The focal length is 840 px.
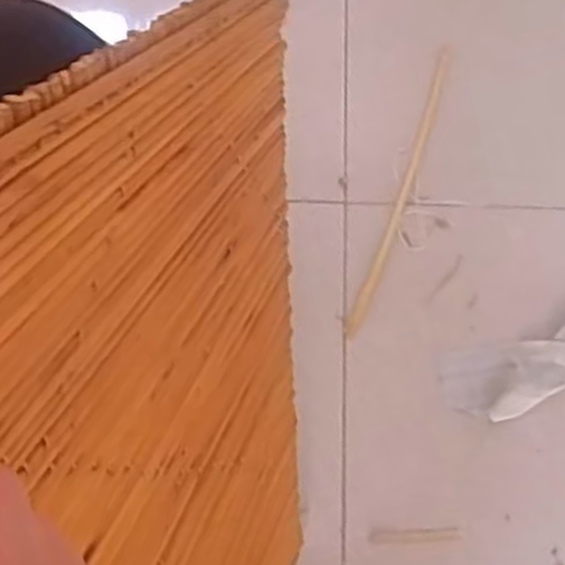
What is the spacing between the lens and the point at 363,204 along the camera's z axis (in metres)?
0.777

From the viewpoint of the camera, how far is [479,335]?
2.355ft

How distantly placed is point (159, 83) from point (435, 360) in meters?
0.461

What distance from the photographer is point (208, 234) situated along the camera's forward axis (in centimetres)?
39.2

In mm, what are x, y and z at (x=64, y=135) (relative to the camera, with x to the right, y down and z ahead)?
(-62, -41, 237)

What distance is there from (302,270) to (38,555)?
0.590m

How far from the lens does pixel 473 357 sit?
709 millimetres

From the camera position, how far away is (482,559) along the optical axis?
2.118 ft

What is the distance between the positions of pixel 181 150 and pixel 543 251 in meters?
0.491

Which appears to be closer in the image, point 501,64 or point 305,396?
point 305,396

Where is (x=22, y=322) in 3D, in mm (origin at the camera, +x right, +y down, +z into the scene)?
(-70, 11, 226)

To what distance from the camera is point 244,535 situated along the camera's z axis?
50.7 centimetres

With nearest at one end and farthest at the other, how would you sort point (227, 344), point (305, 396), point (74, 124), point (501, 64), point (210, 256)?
1. point (74, 124)
2. point (210, 256)
3. point (227, 344)
4. point (305, 396)
5. point (501, 64)

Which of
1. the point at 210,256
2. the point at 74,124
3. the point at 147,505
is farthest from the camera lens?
the point at 210,256

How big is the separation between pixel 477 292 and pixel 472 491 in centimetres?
17.4

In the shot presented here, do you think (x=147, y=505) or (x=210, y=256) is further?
(x=210, y=256)

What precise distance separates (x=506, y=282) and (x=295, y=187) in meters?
0.210

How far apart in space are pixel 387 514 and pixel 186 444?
31.6cm

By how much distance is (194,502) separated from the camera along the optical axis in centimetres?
41.1

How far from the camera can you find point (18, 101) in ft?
0.737

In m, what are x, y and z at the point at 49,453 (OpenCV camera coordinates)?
(-0.071, 0.052, 0.253)

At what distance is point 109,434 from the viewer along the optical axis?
0.979ft

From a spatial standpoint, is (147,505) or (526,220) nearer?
(147,505)
